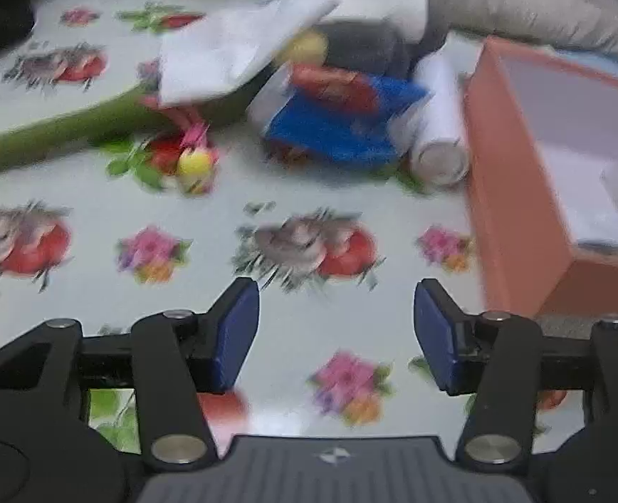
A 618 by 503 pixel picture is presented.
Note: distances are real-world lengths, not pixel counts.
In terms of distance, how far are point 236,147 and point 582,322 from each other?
1.130 ft

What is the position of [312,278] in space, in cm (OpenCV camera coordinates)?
(0.2, 2.1, 41.6)

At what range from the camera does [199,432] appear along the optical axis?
6.8 centimetres

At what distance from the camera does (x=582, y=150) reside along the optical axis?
0.62m

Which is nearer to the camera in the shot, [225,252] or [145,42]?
[225,252]

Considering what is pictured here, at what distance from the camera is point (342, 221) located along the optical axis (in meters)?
0.47

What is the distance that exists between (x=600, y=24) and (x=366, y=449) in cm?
105.5

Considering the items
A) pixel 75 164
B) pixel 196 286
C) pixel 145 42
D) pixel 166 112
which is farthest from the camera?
pixel 145 42

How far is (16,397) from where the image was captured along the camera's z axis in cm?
6.8

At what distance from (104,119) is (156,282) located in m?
0.18

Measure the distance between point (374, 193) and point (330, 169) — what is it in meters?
0.05

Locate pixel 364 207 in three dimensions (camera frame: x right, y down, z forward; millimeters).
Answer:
(50, -40, 485)

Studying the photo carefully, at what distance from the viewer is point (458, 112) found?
20.99 inches

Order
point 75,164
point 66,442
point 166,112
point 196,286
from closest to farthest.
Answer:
point 66,442 < point 196,286 < point 75,164 < point 166,112

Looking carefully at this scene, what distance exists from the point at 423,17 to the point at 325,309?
1.280ft

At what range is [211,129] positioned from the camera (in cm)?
51.2

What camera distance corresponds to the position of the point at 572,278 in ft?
1.04

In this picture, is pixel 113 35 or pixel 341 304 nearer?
pixel 341 304

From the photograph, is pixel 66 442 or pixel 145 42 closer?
pixel 66 442

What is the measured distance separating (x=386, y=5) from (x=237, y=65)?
21.9cm

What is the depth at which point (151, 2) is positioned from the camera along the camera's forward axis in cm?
66.8

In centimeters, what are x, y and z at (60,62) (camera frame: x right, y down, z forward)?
(-28.9, -20.5, 53.6)

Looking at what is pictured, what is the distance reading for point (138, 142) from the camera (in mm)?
484
